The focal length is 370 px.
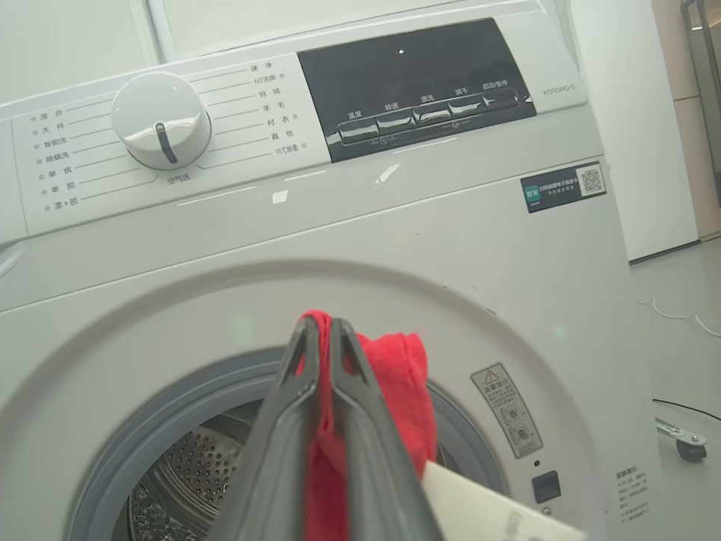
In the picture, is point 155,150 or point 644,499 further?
point 644,499

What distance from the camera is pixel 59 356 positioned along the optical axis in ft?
0.662

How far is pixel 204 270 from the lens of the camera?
0.217 metres

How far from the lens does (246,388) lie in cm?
22.7

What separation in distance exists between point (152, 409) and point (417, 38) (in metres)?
0.298

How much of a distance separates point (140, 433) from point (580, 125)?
0.361 meters

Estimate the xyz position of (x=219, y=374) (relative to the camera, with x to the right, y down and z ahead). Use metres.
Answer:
(-0.090, 0.068, 0.225)

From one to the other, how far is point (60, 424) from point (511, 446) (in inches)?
12.24

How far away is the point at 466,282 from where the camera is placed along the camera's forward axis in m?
0.259

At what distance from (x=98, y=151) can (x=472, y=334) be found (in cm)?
27.0

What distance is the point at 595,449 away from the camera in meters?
0.275

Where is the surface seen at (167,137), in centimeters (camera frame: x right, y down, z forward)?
(-10.7, -7.4, 19.6)

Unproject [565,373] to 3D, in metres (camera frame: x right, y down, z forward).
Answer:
(0.145, 0.073, 0.271)

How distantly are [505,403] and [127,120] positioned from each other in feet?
1.014

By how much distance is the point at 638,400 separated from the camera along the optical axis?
285 millimetres

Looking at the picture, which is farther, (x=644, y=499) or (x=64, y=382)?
(x=644, y=499)

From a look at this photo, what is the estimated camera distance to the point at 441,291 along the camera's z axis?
0.846 ft

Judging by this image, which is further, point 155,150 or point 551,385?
point 551,385

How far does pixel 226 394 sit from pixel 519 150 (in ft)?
0.829

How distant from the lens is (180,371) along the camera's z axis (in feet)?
0.722

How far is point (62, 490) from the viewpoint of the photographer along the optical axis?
20.4 centimetres
